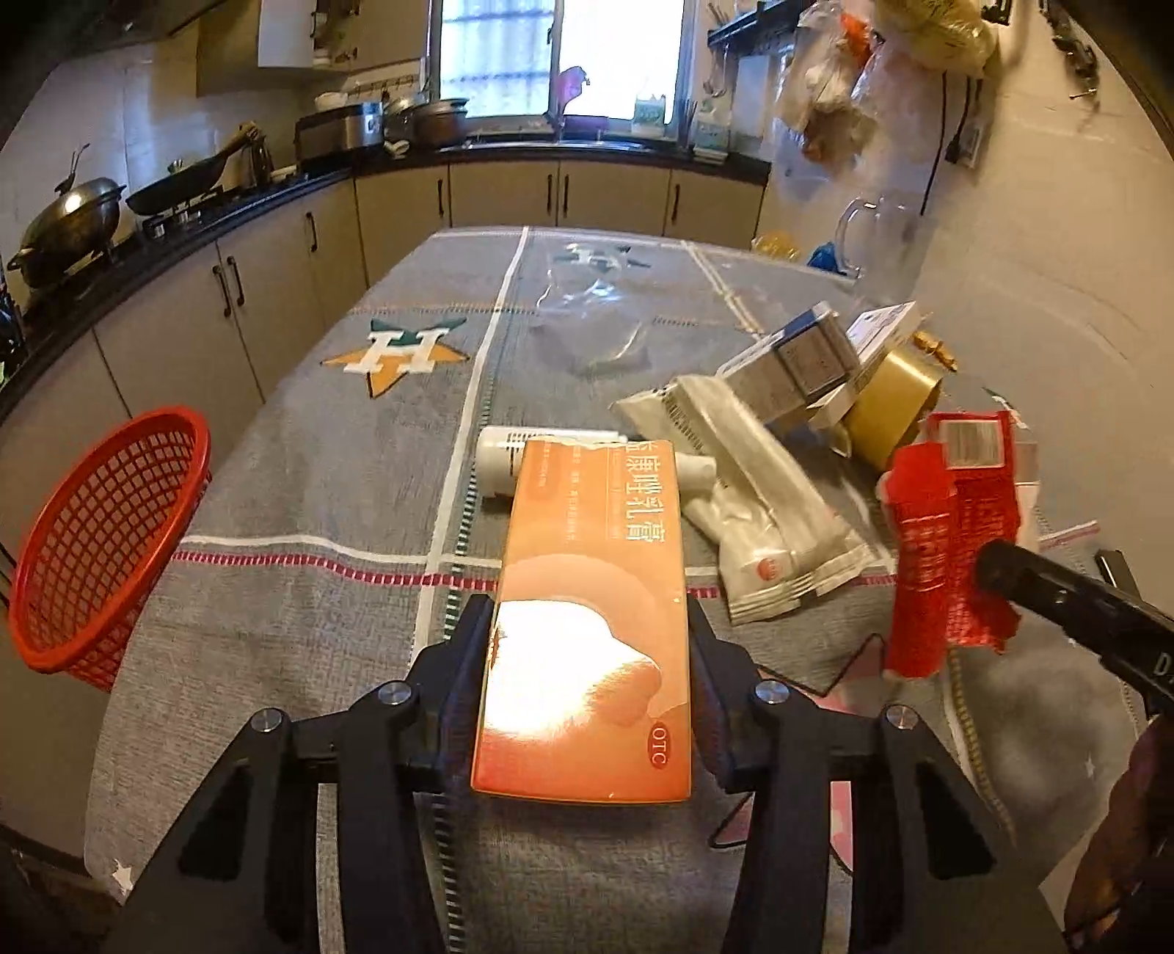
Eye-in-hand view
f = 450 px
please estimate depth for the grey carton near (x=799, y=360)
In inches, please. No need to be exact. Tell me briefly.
The grey carton near (x=799, y=360) sits 8 inches from the camera.

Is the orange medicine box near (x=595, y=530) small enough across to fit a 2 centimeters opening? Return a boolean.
False

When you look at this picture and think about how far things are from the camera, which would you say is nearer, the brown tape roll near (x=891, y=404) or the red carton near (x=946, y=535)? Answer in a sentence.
Comparing the brown tape roll near (x=891, y=404) with the red carton near (x=946, y=535), the nearer to the camera is the red carton.

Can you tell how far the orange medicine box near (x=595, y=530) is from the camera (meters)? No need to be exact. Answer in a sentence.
The distance between the lens and the orange medicine box near (x=595, y=530) is 0.12 meters.

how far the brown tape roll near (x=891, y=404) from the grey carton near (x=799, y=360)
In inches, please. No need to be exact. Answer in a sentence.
Going straight from the brown tape roll near (x=891, y=404) to the grey carton near (x=799, y=360) covers 2 inches.

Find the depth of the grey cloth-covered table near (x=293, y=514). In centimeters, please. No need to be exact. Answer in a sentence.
Along the camera's viewing axis, the grey cloth-covered table near (x=293, y=514) is 17 centimeters out.

